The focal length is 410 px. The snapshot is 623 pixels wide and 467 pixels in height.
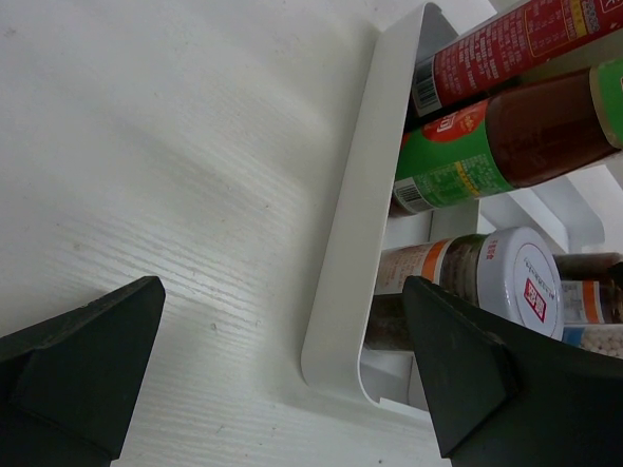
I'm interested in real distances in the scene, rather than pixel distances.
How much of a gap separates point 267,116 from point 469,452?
189 millimetres

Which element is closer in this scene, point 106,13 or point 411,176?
point 106,13

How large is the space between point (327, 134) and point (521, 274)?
139 mm

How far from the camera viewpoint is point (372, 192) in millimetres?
229

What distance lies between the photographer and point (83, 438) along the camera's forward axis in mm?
93

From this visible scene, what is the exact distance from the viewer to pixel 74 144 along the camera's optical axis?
0.163 m

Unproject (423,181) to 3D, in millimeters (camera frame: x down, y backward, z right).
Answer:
(-30, -243, 65)

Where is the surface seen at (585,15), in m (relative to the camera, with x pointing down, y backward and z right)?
(-0.105, -0.203, 0.131)

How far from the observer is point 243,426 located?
188mm

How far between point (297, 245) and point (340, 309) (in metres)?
0.045

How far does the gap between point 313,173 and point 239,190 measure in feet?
0.177

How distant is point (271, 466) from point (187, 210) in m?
0.129

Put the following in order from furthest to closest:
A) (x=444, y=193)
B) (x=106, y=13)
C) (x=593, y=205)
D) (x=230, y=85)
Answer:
(x=593, y=205), (x=444, y=193), (x=230, y=85), (x=106, y=13)

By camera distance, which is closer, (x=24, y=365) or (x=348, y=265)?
(x=24, y=365)

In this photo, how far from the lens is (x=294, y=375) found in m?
0.211

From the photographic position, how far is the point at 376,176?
232 millimetres

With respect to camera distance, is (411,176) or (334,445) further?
(411,176)

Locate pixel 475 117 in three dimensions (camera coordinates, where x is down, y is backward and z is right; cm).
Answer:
(-6.0, -21.8, 8.5)

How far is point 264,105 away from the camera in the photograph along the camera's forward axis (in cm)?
23.1

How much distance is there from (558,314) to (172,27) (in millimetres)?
234

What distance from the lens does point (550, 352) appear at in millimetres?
78

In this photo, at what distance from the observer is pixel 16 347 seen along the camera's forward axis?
80mm

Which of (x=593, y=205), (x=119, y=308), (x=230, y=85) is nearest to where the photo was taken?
(x=119, y=308)
